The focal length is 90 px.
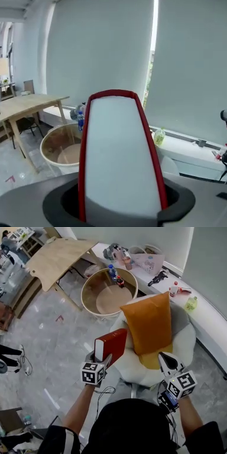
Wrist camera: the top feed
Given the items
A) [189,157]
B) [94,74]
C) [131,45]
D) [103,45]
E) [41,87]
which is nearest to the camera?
[189,157]

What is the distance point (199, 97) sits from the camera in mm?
663

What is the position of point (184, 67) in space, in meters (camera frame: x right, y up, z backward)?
(0.642, 0.449, -0.657)

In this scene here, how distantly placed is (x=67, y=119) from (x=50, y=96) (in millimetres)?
403

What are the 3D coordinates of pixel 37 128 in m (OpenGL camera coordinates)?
(-1.638, -0.259, -1.617)

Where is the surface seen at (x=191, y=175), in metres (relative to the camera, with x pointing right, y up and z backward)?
(0.919, -0.706, -0.680)

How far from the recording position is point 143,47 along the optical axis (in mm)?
801

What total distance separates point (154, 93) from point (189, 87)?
344mm

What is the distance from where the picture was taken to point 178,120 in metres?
0.816

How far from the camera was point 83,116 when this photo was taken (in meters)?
0.828

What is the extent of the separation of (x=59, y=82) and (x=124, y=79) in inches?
43.23

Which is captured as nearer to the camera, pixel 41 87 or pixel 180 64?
pixel 180 64

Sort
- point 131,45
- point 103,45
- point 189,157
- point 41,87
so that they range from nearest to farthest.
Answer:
1. point 189,157
2. point 131,45
3. point 103,45
4. point 41,87

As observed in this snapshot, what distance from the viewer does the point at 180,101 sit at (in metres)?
0.761

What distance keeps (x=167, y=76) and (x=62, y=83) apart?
1.482 metres

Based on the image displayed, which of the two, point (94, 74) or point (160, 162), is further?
point (94, 74)

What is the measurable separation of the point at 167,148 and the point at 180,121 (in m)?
0.319

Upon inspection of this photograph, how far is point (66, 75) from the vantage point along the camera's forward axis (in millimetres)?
1294

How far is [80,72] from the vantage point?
3.869ft

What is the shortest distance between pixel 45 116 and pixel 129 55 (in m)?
1.806

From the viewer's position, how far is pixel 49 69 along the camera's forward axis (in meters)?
1.406

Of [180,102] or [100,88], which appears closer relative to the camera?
[180,102]

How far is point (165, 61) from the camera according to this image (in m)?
0.721
